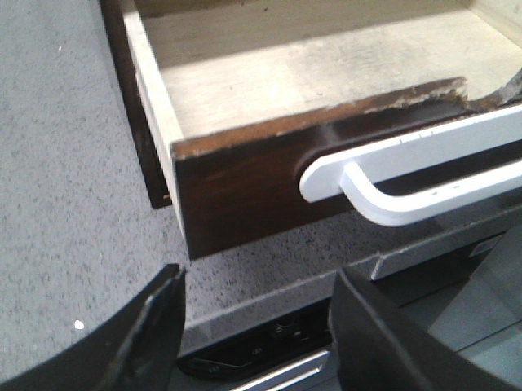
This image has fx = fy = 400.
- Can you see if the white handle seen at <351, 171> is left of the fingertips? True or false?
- False.
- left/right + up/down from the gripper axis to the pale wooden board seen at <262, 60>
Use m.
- The gripper should go 0.004 m to the right and 0.048 m up.
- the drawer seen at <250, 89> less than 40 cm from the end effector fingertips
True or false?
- True.
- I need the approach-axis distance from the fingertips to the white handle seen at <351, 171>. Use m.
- Close to 0.075 m.
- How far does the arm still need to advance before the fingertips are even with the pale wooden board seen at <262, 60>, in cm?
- Approximately 23.8 cm.
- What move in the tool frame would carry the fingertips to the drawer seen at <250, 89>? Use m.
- The TCP reaches the drawer seen at <250, 89> after a tool-frame translation of 0.005 m to the left, 0.030 m up and 0.206 m forward.
